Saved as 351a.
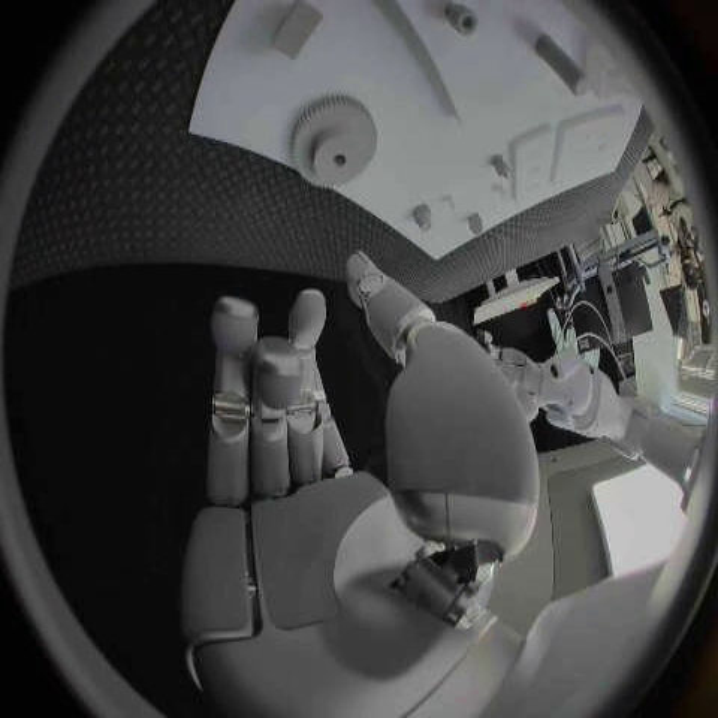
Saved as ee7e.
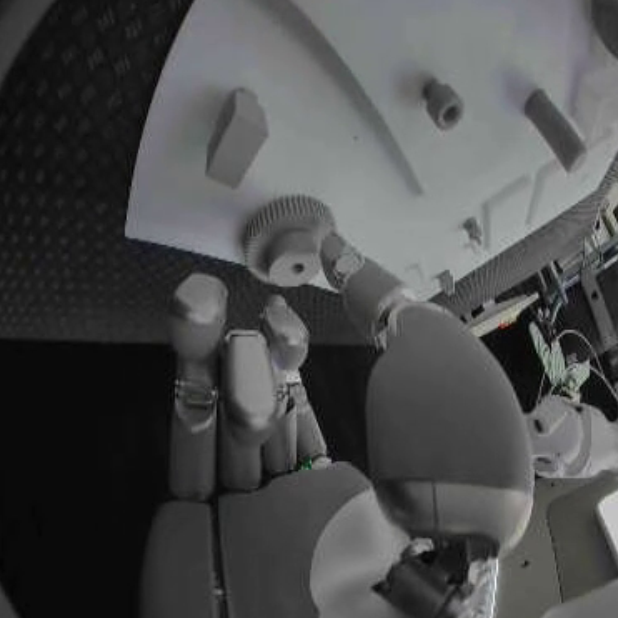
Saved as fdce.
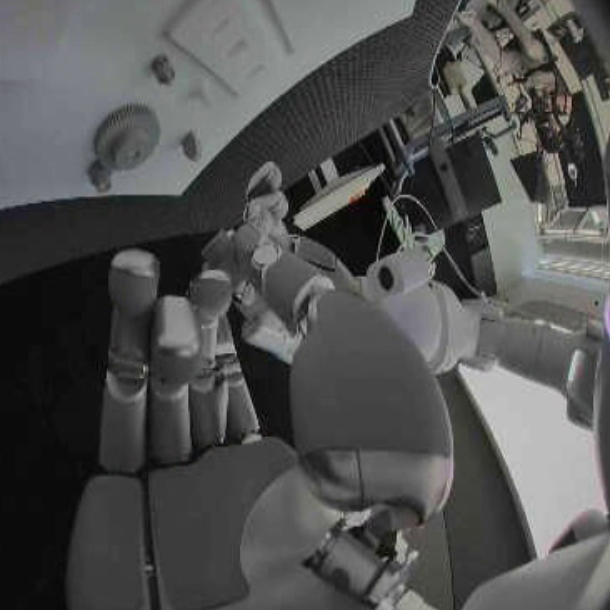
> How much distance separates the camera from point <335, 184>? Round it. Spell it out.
One hundred twenty-five centimetres.
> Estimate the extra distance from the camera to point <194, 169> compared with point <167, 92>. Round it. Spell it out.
Thirteen centimetres.
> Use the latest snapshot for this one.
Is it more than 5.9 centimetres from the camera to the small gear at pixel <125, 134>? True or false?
True.
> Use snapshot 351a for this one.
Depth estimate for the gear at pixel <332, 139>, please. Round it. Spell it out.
Ten centimetres.
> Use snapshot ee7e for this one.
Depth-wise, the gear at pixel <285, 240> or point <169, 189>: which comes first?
Point <169, 189>.
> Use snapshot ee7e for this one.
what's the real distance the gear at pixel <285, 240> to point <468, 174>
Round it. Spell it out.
Twelve centimetres.
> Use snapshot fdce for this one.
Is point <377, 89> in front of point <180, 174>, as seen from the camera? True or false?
False.
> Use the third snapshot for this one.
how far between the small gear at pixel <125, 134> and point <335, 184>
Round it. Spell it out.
One hundred twenty-six centimetres.
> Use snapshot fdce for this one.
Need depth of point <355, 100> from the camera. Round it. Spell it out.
Thirty-five centimetres.
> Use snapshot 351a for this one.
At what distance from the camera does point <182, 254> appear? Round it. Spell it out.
Fifteen centimetres.
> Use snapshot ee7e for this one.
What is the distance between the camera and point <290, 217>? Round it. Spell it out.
Twelve centimetres.
